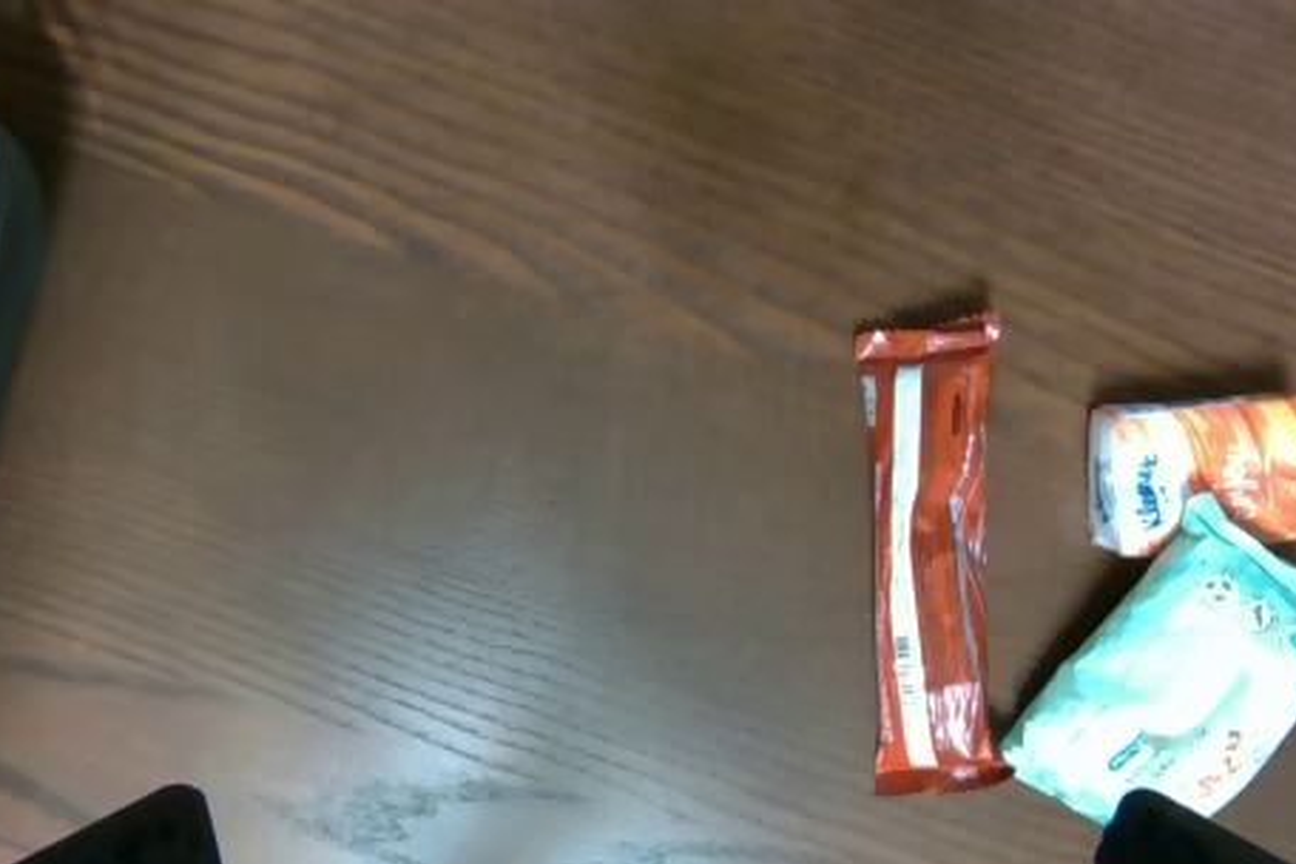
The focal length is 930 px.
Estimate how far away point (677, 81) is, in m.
0.342
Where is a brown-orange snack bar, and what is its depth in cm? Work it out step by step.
Position in the image: (927, 368)
Edges: (927, 329), (939, 792)
Span in the image = sqrt((939 - 927)**2 + (792 - 329)**2) = 463 px
Actual span ~ 17.8 cm
Distance from the camera = focal length * actual span / span in the image = 930 * 17.8 / 463 = 35.8 cm
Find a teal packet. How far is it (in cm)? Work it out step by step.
Position in the image: (1163, 714)
Edges: (1089, 814), (1295, 568)
Span in the image = sqrt((1295 - 1089)**2 + (814 - 568)**2) = 321 px
Actual span ~ 11.4 cm
Distance from the camera = focal length * actual span / span in the image = 930 * 11.4 / 321 = 33.0 cm
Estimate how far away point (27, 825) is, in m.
0.361
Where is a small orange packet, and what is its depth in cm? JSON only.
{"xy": [1232, 450], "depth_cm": 32.6}
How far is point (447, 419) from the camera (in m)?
0.350
